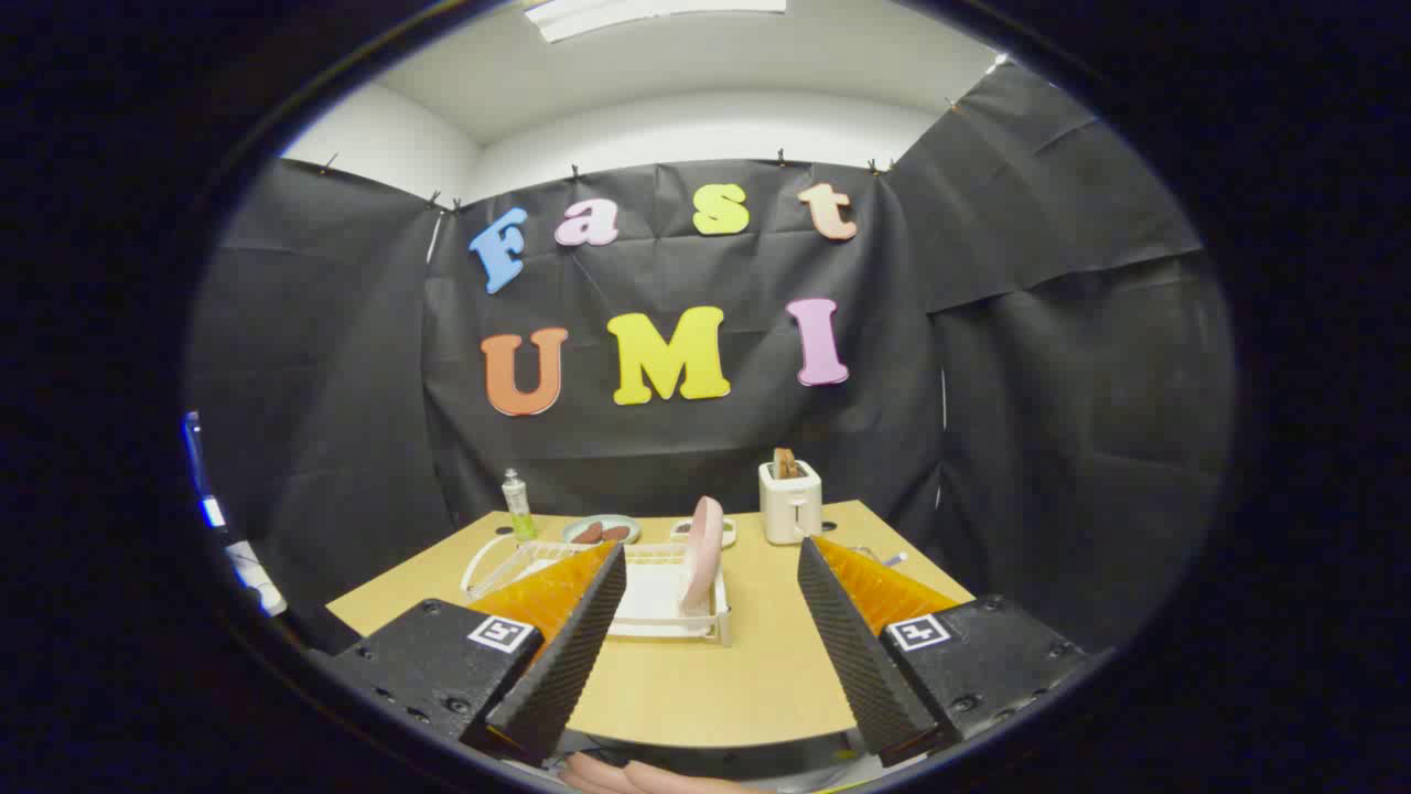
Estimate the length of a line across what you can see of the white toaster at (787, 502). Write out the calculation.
Real size ≈ 12.4 cm
Opposite edges: (759, 504), (820, 500)
Size in the image = √((820 - 759)² + (504 - 500)²) = 61 px
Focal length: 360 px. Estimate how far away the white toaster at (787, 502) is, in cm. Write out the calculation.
Depth = focal length · real size / size in the image = 360 · 12.4 / 61 = 73.2 cm
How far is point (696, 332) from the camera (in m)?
0.99
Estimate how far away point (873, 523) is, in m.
0.71
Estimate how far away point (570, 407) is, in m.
0.97
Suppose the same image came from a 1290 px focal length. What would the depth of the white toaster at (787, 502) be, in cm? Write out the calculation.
Depth = focal length · real size / size in the image = 1290 · 12.4 / 61 = 262.2 cm
